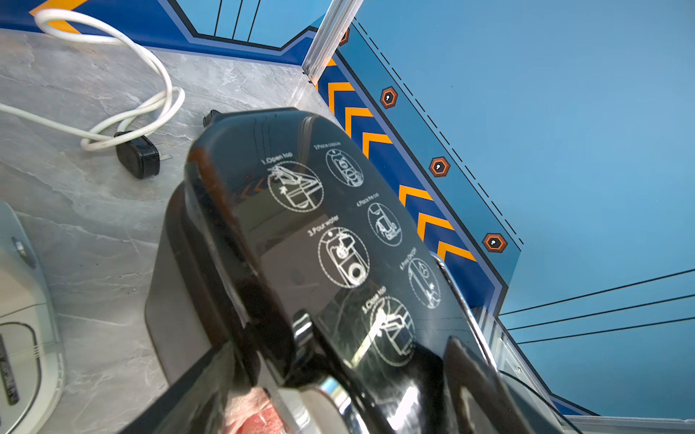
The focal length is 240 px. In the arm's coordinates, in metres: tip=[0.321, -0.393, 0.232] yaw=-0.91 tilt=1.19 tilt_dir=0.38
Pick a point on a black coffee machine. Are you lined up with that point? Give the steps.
Black coffee machine: pixel (257, 235)
Going straight down, the gripper lands at: (340, 350)
Gap right in the image ~ -0.042 m
Gap up in the image ~ 0.029 m
Image right, in the arm's axes = (cos(yaw), sin(yaw)) = (cos(-0.91), sin(-0.91)) = (0.614, -0.790)
Image up, in the arm's axes = (-sin(yaw), cos(yaw)) = (0.790, 0.614)
Move = gap right * image right + gap up * image up = -0.042 * (0.614, -0.790) + 0.029 * (0.790, 0.614) = (-0.003, 0.051) m
Target = tip + move = (0.321, -0.393) + (-0.003, 0.051) = (0.318, -0.342) m
Length of the move = sqrt((-0.003)**2 + 0.051**2) = 0.051 m
Lined up (within 0.02 m)? 0.051 >= 0.02, so no
